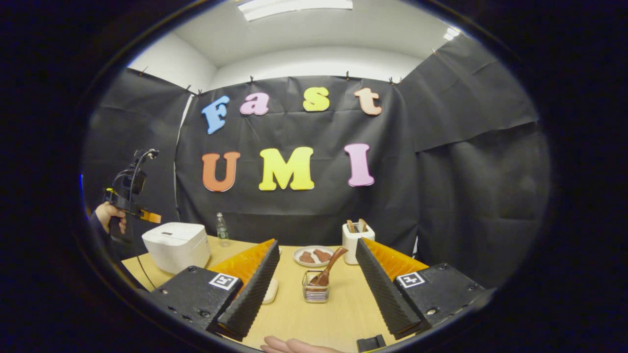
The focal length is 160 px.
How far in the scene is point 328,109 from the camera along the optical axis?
1.025m

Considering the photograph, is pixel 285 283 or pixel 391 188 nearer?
pixel 285 283

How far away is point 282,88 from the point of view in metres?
1.045

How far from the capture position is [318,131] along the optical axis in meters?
1.011

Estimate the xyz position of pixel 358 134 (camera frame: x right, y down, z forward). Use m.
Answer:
(0.295, -0.343, 0.978)

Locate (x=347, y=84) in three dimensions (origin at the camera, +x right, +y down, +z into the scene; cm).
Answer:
(27.5, -90.3, 105.7)

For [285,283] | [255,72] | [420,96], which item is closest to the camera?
[285,283]

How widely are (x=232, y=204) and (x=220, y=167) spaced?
0.299 metres

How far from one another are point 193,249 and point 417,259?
132.1 centimetres

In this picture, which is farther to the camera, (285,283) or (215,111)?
(215,111)

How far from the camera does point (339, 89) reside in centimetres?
104.9

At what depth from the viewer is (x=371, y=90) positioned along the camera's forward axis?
101.9 cm

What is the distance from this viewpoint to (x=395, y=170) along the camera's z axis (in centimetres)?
92.8

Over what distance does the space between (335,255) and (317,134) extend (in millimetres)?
851

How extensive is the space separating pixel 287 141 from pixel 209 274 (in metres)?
1.012

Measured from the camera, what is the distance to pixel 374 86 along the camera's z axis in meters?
1.022

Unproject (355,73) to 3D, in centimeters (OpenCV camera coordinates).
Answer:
(39.5, -115.8, 112.3)

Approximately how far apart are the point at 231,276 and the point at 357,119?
1126mm

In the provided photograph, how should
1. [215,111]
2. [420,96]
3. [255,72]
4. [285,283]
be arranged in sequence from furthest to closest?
[255,72], [215,111], [420,96], [285,283]

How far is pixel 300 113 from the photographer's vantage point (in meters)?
1.027

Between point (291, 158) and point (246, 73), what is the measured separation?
1088 millimetres

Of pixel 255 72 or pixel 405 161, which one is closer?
pixel 405 161

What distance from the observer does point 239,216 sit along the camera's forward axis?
3.007 feet
